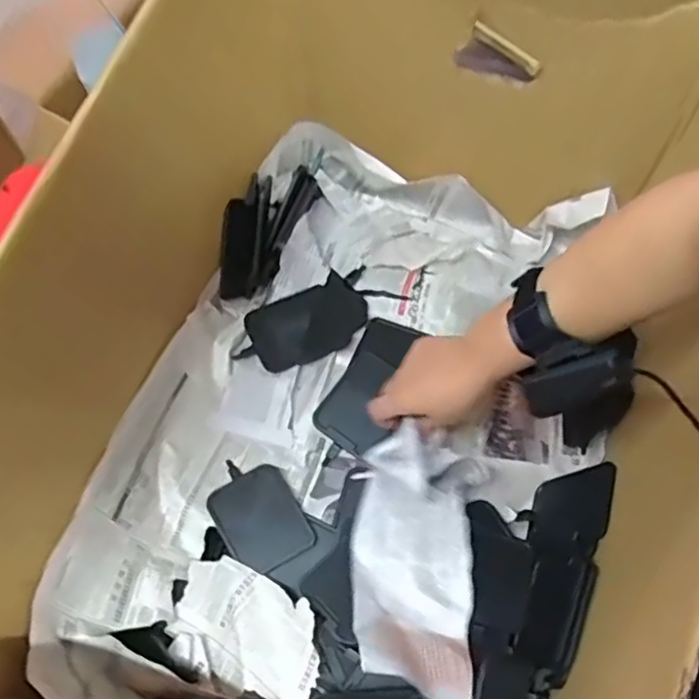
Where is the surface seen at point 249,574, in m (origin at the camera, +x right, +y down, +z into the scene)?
(-0.097, 0.221, 0.583)

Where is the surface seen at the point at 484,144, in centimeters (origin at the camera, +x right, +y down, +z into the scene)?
(14.4, -19.9, 72.3)

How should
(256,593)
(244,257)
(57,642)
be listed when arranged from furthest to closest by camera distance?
1. (244,257)
2. (256,593)
3. (57,642)

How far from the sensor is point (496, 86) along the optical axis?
2.189ft

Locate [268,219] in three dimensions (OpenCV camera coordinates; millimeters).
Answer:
(-87, -130, 766)

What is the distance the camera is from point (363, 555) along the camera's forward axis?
56.8 centimetres

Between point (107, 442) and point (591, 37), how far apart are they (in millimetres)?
536

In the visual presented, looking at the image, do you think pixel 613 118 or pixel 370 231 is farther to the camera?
pixel 370 231

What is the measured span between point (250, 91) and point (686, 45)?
383 mm

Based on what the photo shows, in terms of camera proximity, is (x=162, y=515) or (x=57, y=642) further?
(x=162, y=515)

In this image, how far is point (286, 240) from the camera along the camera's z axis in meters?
0.743

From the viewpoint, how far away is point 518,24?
60.9cm

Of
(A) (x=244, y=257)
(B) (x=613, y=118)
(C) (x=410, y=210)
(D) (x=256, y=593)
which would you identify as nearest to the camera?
(D) (x=256, y=593)

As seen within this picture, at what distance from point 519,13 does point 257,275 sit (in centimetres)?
34.5

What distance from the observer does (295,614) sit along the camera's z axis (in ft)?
1.752

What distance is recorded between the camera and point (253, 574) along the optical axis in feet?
1.909

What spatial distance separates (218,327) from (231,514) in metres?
0.203

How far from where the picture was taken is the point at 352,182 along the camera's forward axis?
0.810 m

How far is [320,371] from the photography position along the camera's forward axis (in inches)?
27.62

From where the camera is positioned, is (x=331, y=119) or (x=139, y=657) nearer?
(x=139, y=657)

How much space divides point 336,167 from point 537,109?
0.238m

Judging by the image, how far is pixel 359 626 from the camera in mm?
486

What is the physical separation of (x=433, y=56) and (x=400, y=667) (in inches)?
21.65
